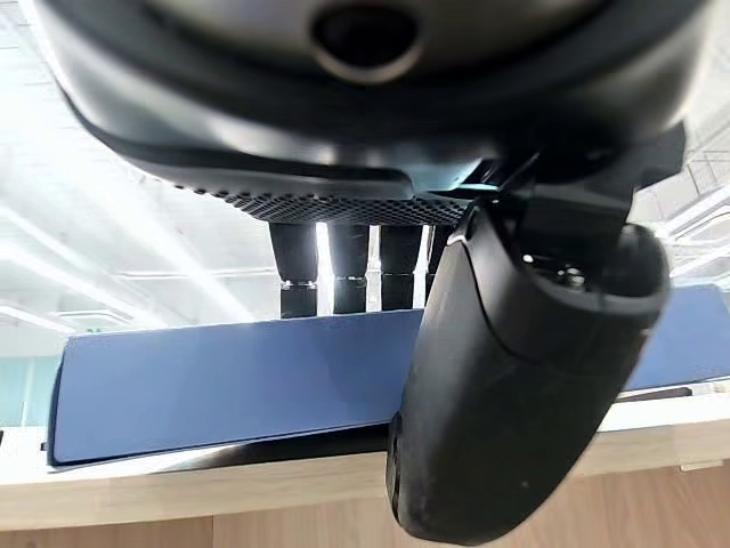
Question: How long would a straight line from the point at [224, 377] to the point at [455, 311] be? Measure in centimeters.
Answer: My estimate is 7.2 cm.

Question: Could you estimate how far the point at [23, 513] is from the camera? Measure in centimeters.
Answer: It's roughly 12.4 cm from the lens.

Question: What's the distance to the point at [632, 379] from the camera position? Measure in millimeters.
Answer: 110 mm, roughly.

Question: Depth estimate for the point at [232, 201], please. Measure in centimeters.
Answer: I'd estimate 7.7 cm.

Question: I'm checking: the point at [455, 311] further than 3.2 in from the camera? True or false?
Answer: false

